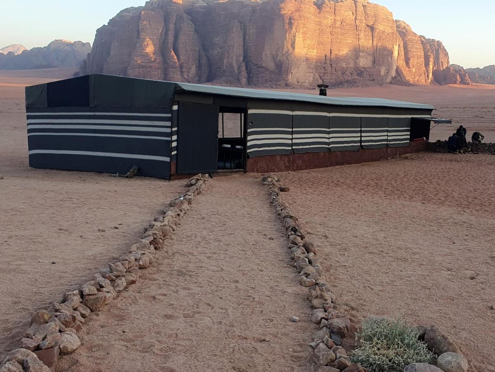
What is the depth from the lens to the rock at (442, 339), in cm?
384.4
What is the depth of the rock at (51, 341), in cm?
359.2
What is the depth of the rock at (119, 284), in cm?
496.5
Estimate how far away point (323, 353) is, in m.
3.621
